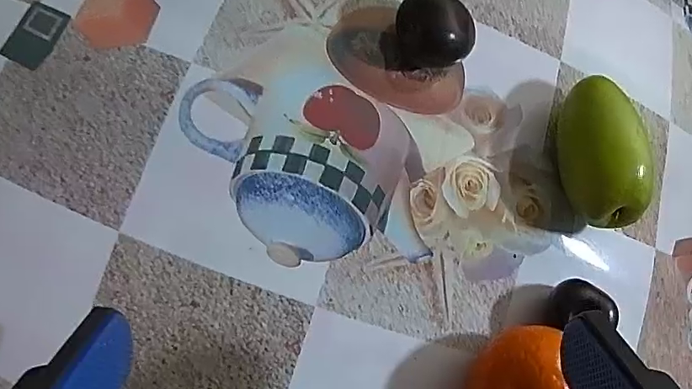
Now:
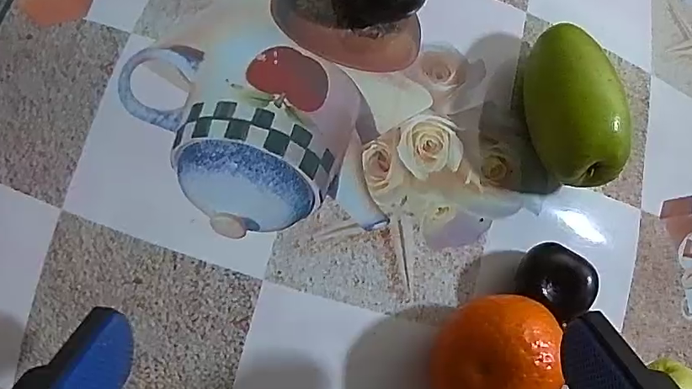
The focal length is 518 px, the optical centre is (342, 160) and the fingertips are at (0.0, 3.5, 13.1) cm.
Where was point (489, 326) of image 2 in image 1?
[526, 354]
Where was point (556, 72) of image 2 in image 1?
[589, 122]
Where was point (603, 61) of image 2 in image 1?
[631, 112]
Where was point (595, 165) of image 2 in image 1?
[621, 209]
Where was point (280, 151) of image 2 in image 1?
[335, 186]
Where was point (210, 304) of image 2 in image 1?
[264, 328]
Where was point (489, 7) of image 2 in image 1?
[527, 55]
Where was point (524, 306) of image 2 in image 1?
[557, 336]
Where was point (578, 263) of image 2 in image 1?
[601, 298]
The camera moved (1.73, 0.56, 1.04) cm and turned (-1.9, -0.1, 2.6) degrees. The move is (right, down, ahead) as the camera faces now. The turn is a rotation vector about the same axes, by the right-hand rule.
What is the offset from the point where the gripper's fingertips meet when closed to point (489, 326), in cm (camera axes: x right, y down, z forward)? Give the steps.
In image 1: (526, 354)
Lens distortion: too large to triangulate
Depth by eye ≈ 13.0 cm
Right of the camera ≈ 4.0 cm
Down from the camera ≈ 4.5 cm
From the fingertips = (right, down, depth) - fingertips = (4.0, 4.5, 13.0) - (0.0, 3.5, 13.1) = (4.0, 1.0, -0.1) cm
Between the fingers? maybe
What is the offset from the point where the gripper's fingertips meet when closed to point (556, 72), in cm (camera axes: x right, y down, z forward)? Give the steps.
In image 1: (589, 122)
Lens distortion: too large to triangulate
Depth by eye ≈ 15.6 cm
Right of the camera ≈ 6.9 cm
Down from the camera ≈ -2.8 cm
From the fingertips = (right, down, depth) - fingertips = (6.9, -2.8, 15.6) - (0.0, 3.5, 13.1) = (6.9, -6.3, 2.5) cm
Between the fingers? no
